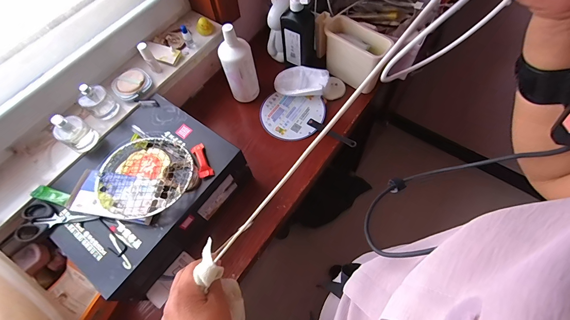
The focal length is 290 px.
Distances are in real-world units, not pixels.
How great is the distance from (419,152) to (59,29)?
1519 mm

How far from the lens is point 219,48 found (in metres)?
0.599

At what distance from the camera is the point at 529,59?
22.9cm

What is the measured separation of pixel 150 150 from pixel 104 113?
0.152 m

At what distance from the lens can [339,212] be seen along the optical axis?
139.7cm

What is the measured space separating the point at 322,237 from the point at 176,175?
1.001 m

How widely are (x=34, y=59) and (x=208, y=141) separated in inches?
13.38

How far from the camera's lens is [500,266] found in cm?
18.0

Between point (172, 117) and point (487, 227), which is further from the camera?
point (172, 117)

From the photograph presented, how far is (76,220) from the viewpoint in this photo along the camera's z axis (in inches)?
19.13

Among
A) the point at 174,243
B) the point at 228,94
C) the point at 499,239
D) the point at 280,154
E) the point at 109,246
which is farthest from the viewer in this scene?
the point at 228,94

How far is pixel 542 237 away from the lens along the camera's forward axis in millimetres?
177

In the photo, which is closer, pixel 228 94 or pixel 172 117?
pixel 172 117

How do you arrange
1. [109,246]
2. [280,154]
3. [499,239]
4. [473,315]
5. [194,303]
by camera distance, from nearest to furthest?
[473,315] → [499,239] → [194,303] → [109,246] → [280,154]

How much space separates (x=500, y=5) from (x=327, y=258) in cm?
127.3

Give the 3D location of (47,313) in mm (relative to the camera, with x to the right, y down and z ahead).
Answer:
(-348, 226, 421)

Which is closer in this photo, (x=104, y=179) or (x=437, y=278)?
(x=437, y=278)

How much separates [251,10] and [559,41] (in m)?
0.678

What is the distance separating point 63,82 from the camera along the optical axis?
0.567 m

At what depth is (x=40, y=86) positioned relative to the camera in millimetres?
543

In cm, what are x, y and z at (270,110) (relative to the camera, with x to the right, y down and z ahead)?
(-3.5, -12.4, 71.3)

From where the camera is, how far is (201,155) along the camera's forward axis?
514 millimetres

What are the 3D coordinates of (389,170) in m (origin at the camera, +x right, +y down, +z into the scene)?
(0.526, 0.050, 1.436)
